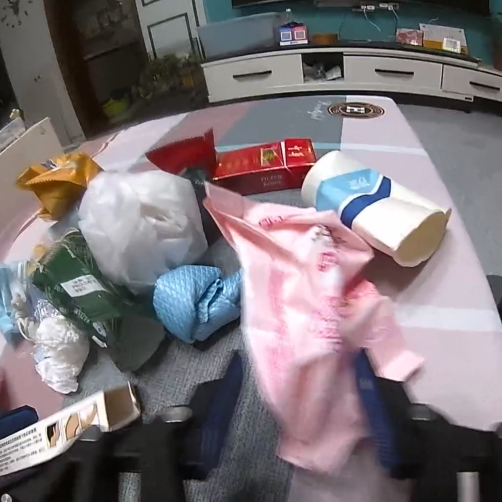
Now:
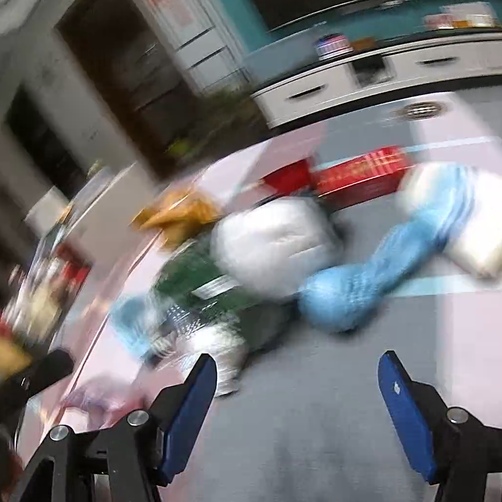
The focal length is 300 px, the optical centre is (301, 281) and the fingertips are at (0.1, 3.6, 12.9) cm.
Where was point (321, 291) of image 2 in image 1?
[172, 291]
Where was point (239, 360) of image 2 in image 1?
[79, 358]
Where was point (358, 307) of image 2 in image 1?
[212, 318]
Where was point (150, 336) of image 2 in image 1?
[14, 312]
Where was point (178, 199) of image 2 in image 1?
[64, 162]
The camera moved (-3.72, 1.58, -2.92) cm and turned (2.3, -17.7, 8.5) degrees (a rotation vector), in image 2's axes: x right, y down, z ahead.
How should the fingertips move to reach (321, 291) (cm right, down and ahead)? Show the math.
Match in image 1: (172, 291)
Lens distortion: too large to triangulate
Estimated depth ≈ 18.1 cm
Right of the camera = (x - centre x) · depth / focal length = (321 - 301) · 18.1 / 300 = 1.2 cm
Down from the camera = (y - centre y) · depth / focal length = (291 - 281) · 18.1 / 300 = 0.6 cm
Offset = (right, down, depth) - fingertips = (1.2, 0.6, 18.1) - (0.1, 3.6, 12.9) = (1.1, -3.0, 5.2) cm
Between the fingers? no
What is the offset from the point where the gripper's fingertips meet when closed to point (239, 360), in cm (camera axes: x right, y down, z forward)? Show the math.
Match in image 1: (79, 358)
Lens distortion: too large to triangulate
Estimated depth ≈ 20.8 cm
Right of the camera ≈ -4.5 cm
Down from the camera ≈ 5.8 cm
Offset = (right, down, depth) - fingertips = (-4.5, 5.8, 20.8) - (0.1, 3.6, 12.9) = (-4.6, 2.2, 7.9) cm
Between the fingers? no
